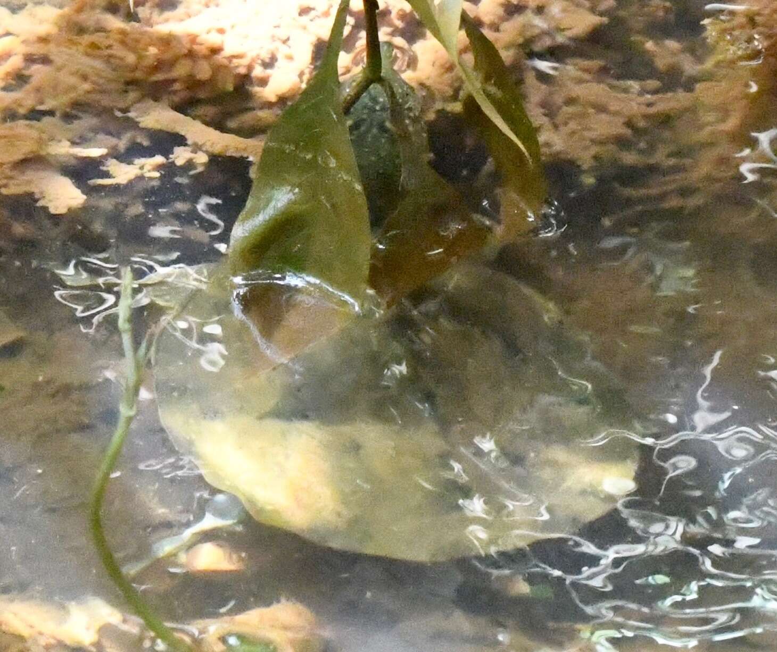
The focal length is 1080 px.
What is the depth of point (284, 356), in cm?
41.6
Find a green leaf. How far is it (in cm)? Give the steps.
Pixel: (419, 209)
Edges: (388, 57), (423, 281)
Span in the image = sqrt((423 - 388)**2 + (281 - 57)**2) = 227 px
Physical span ~ 8.4 cm
Distance from the camera = focal length * physical span / span in the image = 1080 * 8.4 / 227 = 40.0 cm
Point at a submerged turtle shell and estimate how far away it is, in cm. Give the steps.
Pixel: (400, 419)
Edges: (159, 392), (633, 446)
Span in the image = sqrt((633 - 159)**2 + (446 - 392)**2) = 477 px
Physical span ~ 18.2 cm
Distance from the camera = focal length * physical span / span in the image = 1080 * 18.2 / 477 = 41.2 cm
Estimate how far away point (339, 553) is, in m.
0.394
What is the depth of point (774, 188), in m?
0.432
